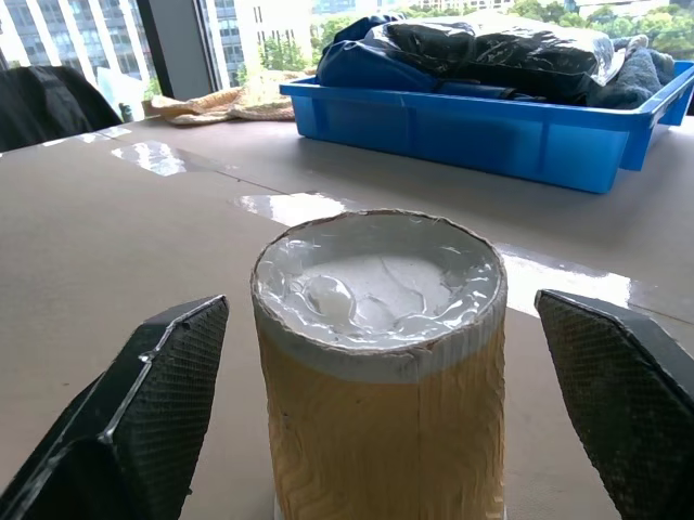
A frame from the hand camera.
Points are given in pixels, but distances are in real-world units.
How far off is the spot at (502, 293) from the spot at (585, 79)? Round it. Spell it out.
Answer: twenty-nine centimetres
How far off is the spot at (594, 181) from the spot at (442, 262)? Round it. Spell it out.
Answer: twenty-five centimetres
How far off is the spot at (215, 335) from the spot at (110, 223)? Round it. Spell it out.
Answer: twenty-eight centimetres
